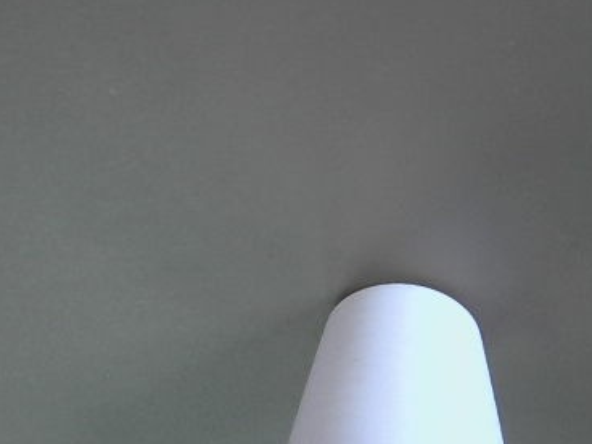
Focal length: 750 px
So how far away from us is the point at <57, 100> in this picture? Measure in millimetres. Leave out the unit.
240

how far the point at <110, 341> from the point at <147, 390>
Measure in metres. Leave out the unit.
0.035

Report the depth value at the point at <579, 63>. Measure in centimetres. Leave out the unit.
20.6

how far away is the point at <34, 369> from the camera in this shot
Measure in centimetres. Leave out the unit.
35.0

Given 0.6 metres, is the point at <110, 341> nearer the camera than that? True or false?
true

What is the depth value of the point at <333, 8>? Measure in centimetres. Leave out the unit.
20.5

